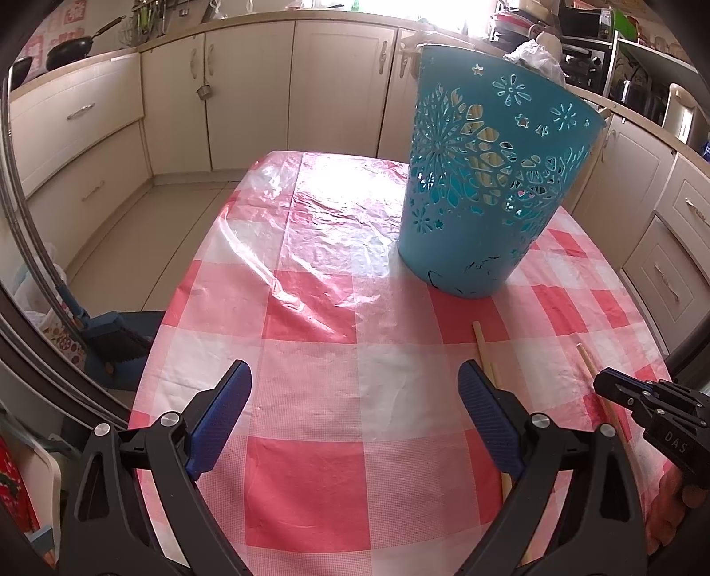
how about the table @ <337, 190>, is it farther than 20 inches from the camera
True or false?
false
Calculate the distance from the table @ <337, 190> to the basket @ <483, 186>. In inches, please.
7.0 inches
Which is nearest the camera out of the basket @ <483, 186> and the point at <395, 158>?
the basket @ <483, 186>
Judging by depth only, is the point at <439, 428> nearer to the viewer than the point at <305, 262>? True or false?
true
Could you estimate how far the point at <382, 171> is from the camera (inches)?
12.9 inches
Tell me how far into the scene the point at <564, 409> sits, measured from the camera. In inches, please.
5.2 inches
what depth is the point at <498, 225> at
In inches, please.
5.6 inches
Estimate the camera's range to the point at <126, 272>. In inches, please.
27.7 inches
